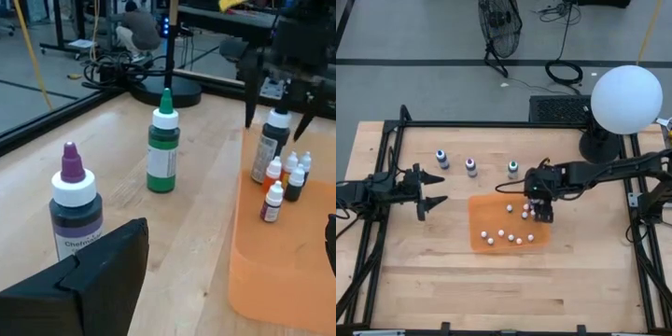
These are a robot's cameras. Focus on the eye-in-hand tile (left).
My fingers vs the pale cap at (x=279, y=119): how far apart, left to right?
Answer:
right 3.0 inches
How far does the hand have to reach forward to get level with the pale cap at (x=279, y=119)?
Answer:
approximately 10.3 inches
